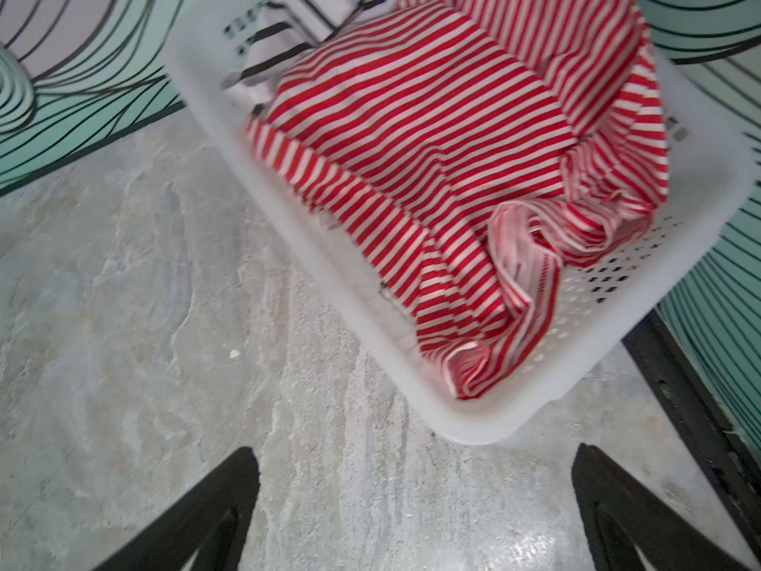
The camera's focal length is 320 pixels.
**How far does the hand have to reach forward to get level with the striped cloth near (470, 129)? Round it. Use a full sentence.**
Along the tool axis, the striped cloth near (470, 129) sits beyond the tool tip by 9 inches.

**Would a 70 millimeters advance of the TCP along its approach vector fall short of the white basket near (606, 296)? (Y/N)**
Y

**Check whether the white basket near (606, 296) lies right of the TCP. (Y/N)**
Y

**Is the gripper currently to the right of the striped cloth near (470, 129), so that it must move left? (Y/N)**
N

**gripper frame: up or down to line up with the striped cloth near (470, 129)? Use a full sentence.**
For pointing at the striped cloth near (470, 129), the required vertical shift in the gripper frame is up.

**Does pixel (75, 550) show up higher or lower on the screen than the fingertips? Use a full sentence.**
Pixel (75, 550) is lower in the picture.

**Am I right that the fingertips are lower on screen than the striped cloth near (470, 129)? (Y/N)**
Y.

